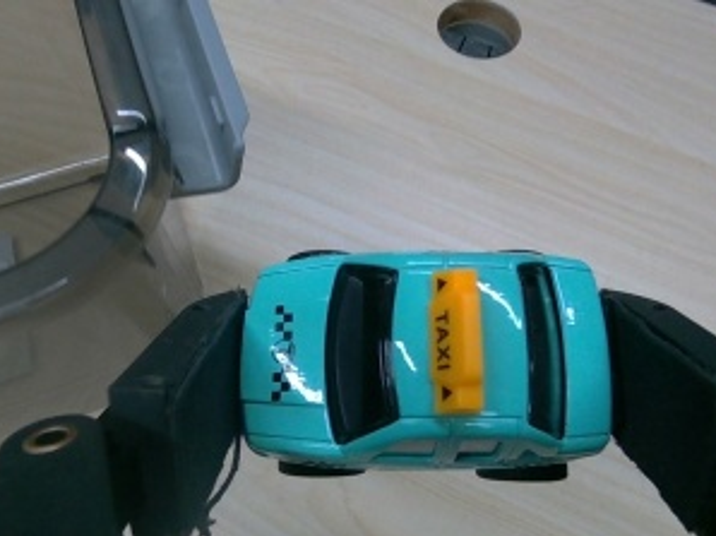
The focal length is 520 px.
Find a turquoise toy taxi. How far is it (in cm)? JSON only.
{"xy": [424, 361], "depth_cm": 7.3}
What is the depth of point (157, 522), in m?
0.063
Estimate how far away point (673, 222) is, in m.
0.263
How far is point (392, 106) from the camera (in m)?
0.286
